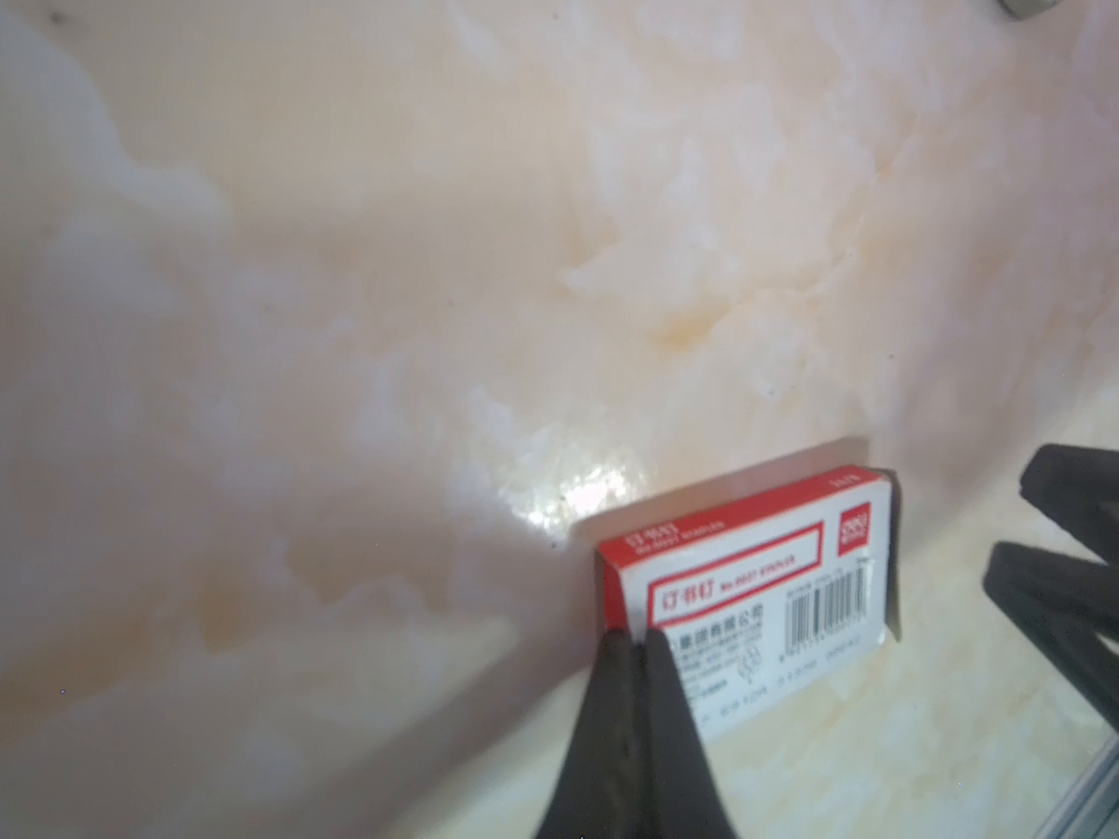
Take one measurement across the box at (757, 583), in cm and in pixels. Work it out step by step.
Actual span ≈ 4.2 cm
Edges: (733, 503), (791, 692)
Apparent span = √((791 − 733)² + (692 − 503)²) = 198 px
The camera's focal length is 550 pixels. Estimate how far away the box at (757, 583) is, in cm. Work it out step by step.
Depth = focal length × actual span / apparent span = 550 × 4.2 / 198 = 11.7 cm
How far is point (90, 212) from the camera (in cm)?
6.1
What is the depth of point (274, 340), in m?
0.071
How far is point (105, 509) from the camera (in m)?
0.065
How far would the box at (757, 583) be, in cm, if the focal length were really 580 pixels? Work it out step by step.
Depth = focal length × actual span / apparent span = 580 × 4.2 / 198 = 12.3 cm
